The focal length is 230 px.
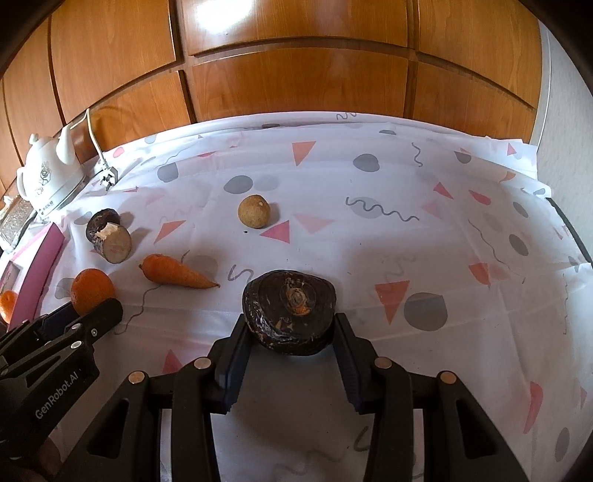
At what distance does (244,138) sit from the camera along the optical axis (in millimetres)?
304

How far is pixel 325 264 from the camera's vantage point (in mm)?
150

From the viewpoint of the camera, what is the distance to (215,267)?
15.5cm

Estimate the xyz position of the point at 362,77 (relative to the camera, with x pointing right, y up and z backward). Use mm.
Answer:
(117, 298, -273)

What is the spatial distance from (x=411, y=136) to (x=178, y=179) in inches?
13.62

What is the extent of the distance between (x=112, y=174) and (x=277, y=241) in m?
0.326

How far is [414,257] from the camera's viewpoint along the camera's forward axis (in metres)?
0.148

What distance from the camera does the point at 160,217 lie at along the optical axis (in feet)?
0.651

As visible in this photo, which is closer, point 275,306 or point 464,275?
point 275,306

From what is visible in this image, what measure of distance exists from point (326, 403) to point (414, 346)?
0.057 m

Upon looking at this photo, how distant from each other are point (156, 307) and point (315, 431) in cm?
12.2

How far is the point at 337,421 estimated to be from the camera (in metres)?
0.086

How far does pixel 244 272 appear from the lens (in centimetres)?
15.1

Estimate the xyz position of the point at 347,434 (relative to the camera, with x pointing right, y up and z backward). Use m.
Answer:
(0.026, -0.082, -0.081)

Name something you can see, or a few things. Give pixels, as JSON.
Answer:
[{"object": "dark brown water chestnut", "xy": [289, 311]}]

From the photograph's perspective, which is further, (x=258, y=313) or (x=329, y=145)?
(x=329, y=145)

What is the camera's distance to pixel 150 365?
0.341 feet

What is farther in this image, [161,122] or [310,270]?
[161,122]
